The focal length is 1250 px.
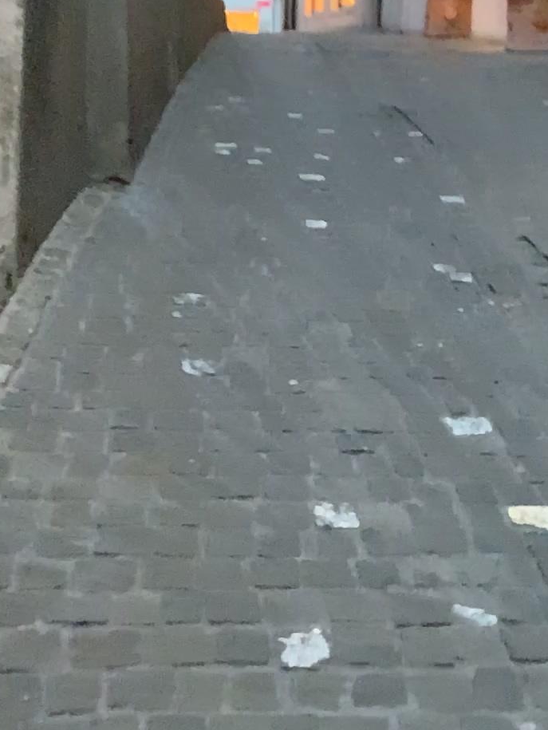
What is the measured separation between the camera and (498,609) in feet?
7.37

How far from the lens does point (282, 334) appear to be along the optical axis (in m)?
3.46

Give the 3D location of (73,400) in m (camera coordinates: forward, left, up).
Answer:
(2.97, 0.47, -0.08)

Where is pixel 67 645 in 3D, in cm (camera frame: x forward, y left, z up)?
(210, 33, -45)

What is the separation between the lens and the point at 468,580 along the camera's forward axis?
234cm

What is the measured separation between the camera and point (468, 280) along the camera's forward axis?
401 cm

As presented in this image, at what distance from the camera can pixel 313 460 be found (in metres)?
2.75

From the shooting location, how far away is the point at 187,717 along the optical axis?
1.94 m

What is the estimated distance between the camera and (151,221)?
4.57m

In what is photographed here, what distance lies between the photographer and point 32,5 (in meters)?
3.93

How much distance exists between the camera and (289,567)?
2.35 metres
